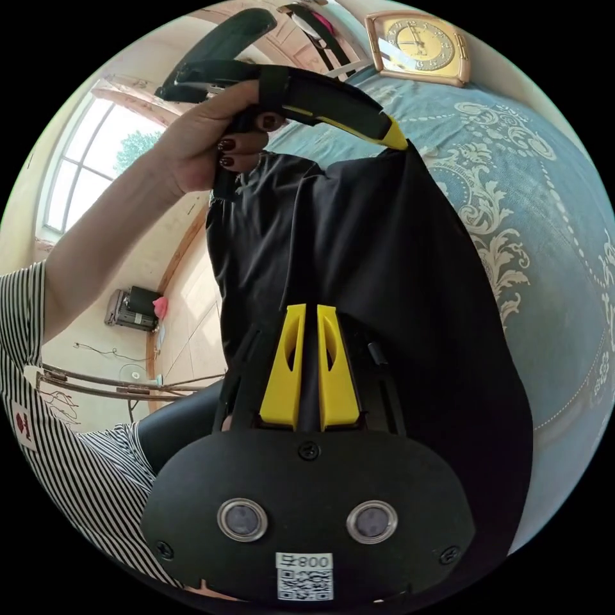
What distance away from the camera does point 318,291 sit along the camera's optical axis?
22.4 centimetres

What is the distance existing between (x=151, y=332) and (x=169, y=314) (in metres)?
1.047

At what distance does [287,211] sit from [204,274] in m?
2.305

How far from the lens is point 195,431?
0.245 meters

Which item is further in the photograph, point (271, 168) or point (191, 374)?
point (191, 374)

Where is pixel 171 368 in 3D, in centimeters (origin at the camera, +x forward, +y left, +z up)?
(226.3, 214.2, -84.1)

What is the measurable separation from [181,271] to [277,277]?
359.8cm

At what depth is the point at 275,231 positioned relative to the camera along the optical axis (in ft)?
0.957

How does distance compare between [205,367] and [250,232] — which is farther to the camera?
[205,367]

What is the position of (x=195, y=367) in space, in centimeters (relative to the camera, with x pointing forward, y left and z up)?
(177.1, 128.6, -60.6)

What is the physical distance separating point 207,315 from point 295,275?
1948 millimetres

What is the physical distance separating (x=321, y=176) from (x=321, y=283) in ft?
0.660

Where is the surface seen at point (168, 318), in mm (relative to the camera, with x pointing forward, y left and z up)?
(2749, 2583, -85)

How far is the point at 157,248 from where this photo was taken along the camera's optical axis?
2.785 metres

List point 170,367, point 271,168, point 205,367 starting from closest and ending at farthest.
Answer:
point 271,168, point 205,367, point 170,367

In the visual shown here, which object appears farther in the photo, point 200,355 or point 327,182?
point 200,355

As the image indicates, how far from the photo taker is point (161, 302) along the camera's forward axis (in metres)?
2.890

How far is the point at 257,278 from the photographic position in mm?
290

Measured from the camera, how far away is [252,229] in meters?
0.325

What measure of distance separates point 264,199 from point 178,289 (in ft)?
10.826

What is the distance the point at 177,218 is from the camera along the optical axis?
2.589 metres

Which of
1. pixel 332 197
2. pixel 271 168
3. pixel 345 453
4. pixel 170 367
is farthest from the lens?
pixel 170 367

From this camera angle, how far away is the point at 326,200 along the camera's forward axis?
23.5 centimetres
